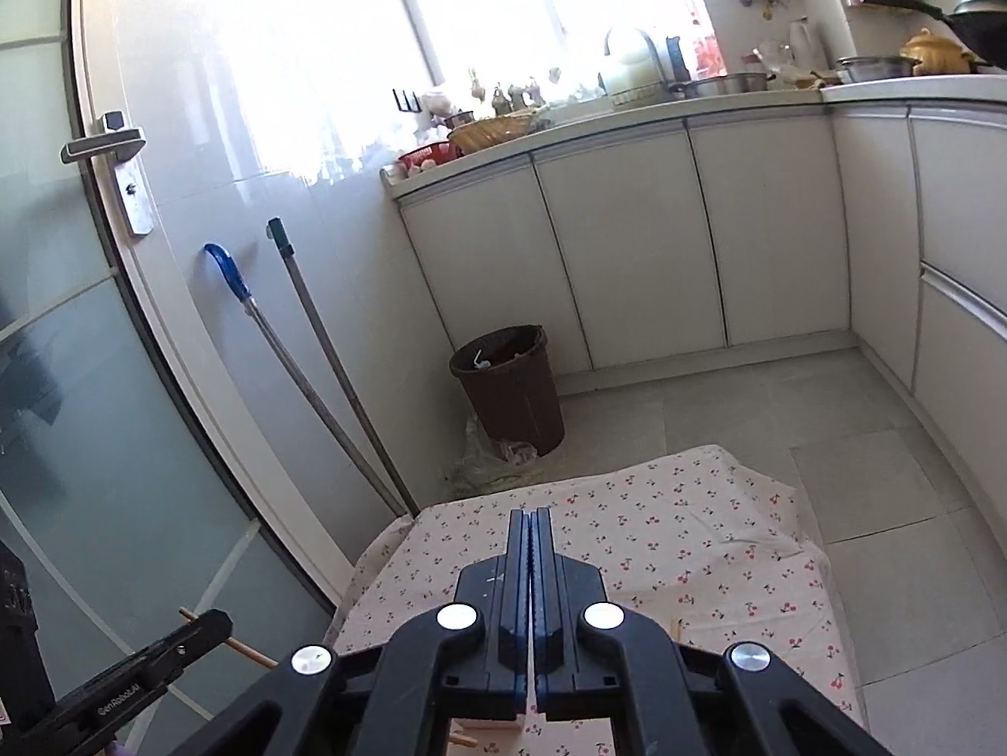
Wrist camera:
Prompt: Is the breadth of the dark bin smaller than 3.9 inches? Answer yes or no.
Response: no

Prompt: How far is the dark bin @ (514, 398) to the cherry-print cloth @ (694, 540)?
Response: I'd say 26.6 inches.

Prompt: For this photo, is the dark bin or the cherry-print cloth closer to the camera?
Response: the cherry-print cloth

